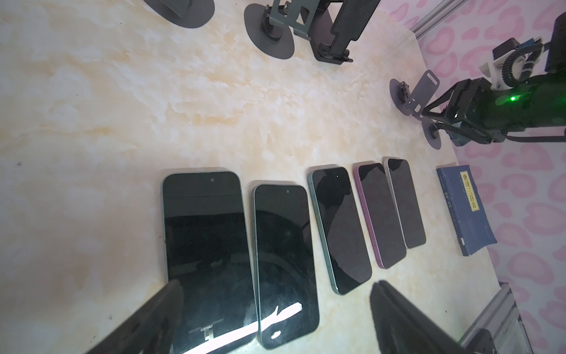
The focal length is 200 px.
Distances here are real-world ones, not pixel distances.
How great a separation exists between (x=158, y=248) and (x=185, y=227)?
0.083 feet

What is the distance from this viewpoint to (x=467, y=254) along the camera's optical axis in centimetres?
44.6

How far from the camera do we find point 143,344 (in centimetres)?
6.5

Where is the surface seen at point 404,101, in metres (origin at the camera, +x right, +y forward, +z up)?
(0.274, 0.463, 0.160)

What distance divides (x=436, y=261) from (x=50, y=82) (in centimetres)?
57.1

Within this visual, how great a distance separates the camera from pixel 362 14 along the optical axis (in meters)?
0.310

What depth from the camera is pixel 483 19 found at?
0.560m

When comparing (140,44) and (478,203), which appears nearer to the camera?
(140,44)

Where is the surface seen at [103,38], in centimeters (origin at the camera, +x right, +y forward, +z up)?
(-16.5, 17.9, 11.9)

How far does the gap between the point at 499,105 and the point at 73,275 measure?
53.0cm

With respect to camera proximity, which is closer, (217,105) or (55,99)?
(55,99)

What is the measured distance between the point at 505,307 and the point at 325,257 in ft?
1.857

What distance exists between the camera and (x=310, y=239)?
0.776 feet

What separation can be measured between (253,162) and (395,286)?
276mm

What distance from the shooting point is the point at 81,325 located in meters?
0.130

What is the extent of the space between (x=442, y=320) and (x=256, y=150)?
41.4 cm

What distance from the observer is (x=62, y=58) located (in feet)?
0.522

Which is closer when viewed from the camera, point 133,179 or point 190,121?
point 133,179

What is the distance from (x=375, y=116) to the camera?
1.301 ft

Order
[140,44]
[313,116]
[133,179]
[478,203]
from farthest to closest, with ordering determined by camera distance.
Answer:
[478,203] → [313,116] → [140,44] → [133,179]

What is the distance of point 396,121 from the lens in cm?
43.9

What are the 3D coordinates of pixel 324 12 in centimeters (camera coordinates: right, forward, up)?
(7.6, 37.8, 28.8)

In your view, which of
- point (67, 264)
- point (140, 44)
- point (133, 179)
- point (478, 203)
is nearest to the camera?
point (67, 264)
